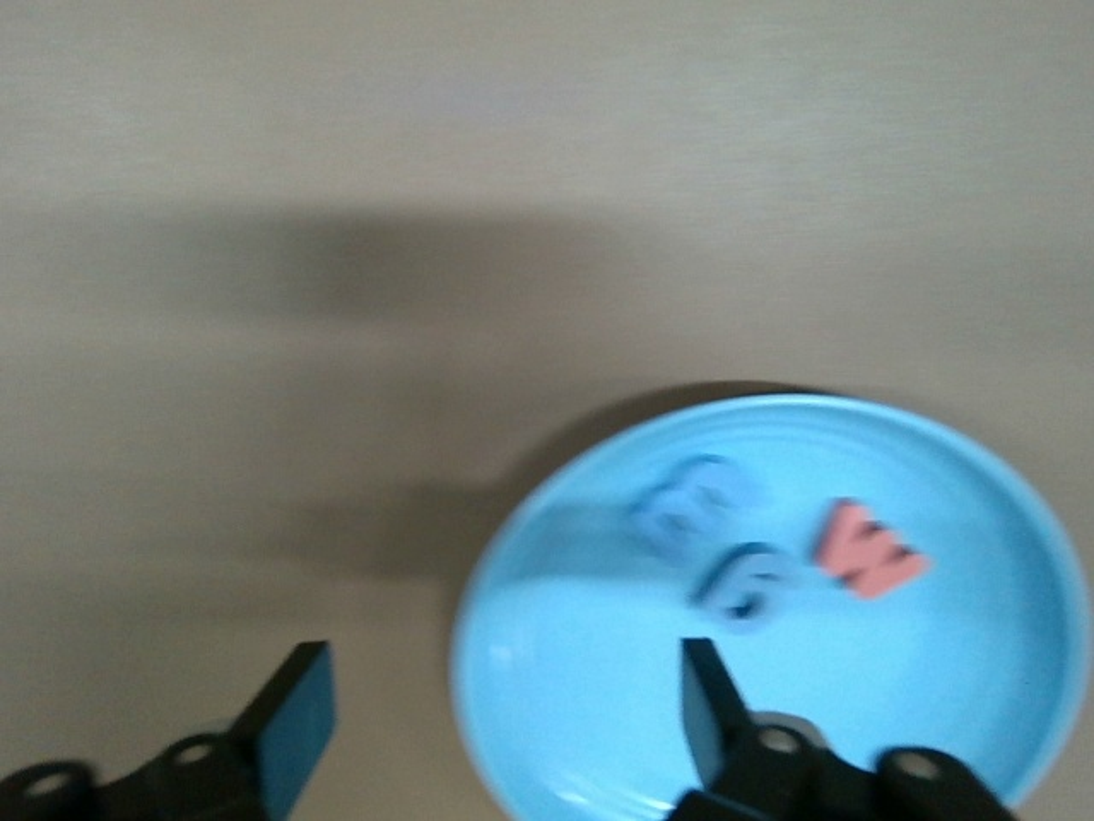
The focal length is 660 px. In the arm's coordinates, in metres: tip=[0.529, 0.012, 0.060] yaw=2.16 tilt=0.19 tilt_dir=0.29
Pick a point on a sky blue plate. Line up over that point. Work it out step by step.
Sky blue plate: at (963, 662)
Going straight down, the gripper lands at: (522, 564)
Gap right in the image: about 0.150 m
Gap up in the image: about -0.045 m
Image right, in the arm's axes = (cos(yaw), sin(yaw)) = (cos(2.16), sin(2.16)) = (-0.556, 0.831)
Image up, in the arm's axes = (-sin(yaw), cos(yaw)) = (-0.831, -0.556)
Move = gap right * image right + gap up * image up = 0.150 * (-0.556, 0.831) + (-0.045) * (-0.831, -0.556) = (-0.046, 0.150) m
Goal = tip + move = (0.529, 0.012) + (-0.046, 0.150) = (0.483, 0.162) m
Length of the move = sqrt((-0.046)^2 + 0.150^2) = 0.157 m
Already lined up (within 0.02 m)? 0.157 >= 0.02, so no
